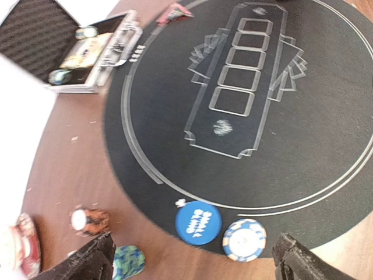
Q1. Between the round black mat at 326,116 and the point at 262,83, which is at greater depth?
A1. The point at 262,83

Q2. Between the blue-and-white striped chip at 244,239 and the blue button disc at 198,222, which is at greater depth?
A2. The blue button disc

Q3. Between the point at 174,171 and the point at 196,257, which is at greater depth?
A3. The point at 174,171

Q4. Less than 100 mm between the lens and the point at 200,154?
A4. No

